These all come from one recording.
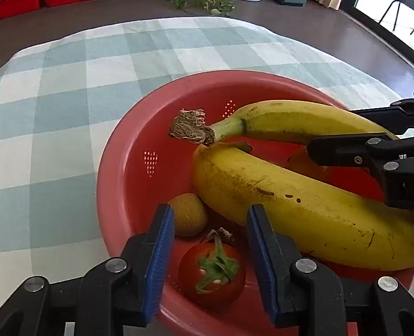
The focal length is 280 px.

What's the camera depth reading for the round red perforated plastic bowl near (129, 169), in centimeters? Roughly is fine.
14
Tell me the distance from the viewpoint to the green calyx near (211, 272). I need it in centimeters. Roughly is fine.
12
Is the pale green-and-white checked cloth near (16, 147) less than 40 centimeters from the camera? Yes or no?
yes
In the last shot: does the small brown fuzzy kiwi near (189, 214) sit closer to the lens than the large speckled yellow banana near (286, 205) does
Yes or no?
no
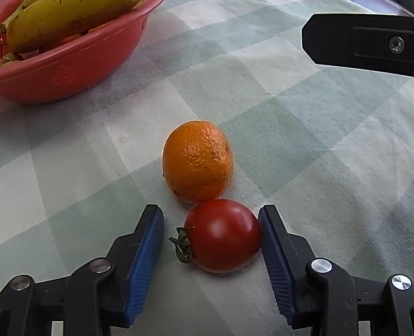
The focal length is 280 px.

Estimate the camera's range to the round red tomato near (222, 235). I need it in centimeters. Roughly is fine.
11
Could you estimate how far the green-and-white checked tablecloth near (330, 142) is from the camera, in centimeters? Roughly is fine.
16
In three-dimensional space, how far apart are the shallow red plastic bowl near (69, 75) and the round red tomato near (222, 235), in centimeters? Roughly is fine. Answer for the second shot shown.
13
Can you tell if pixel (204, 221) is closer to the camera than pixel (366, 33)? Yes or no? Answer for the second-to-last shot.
yes
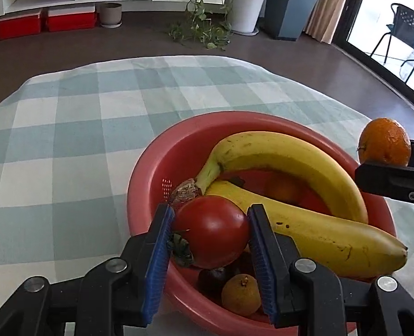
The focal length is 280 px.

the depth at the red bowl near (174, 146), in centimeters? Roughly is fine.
20
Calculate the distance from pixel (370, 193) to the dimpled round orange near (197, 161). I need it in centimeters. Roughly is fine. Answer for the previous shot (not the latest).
10
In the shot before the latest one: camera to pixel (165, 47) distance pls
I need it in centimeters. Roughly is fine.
21
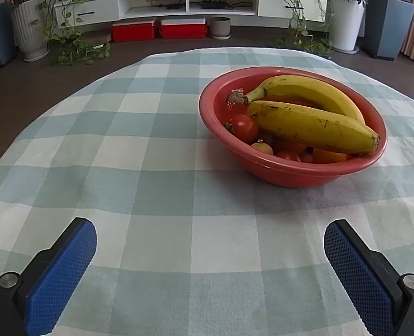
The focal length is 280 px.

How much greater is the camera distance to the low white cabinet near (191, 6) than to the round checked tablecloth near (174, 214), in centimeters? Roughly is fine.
154
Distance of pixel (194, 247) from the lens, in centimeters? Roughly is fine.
22
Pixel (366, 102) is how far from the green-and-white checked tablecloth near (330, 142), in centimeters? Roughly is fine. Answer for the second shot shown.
5
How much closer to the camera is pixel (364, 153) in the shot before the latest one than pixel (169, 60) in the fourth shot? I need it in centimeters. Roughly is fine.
34
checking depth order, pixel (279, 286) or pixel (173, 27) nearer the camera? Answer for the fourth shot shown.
pixel (279, 286)
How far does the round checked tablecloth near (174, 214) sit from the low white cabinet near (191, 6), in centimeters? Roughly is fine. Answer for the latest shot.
196
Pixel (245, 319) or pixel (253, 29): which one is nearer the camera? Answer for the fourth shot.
pixel (245, 319)
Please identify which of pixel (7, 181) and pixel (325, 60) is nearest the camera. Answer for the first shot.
pixel (7, 181)
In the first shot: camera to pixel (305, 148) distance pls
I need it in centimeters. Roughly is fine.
17
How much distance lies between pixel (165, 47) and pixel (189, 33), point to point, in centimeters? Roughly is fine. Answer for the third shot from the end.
3
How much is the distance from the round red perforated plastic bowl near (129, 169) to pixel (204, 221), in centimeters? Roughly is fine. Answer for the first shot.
5
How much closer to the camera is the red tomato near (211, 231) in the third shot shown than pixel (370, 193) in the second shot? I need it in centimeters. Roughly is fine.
3
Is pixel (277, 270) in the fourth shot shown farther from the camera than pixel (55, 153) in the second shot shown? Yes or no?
yes
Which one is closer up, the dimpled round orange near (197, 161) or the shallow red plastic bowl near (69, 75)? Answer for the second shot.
dimpled round orange
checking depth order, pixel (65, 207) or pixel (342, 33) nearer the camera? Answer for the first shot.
pixel (65, 207)
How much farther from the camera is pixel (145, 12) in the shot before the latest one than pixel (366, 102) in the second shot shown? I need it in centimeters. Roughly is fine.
175
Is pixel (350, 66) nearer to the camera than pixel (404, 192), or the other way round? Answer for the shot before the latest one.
pixel (404, 192)
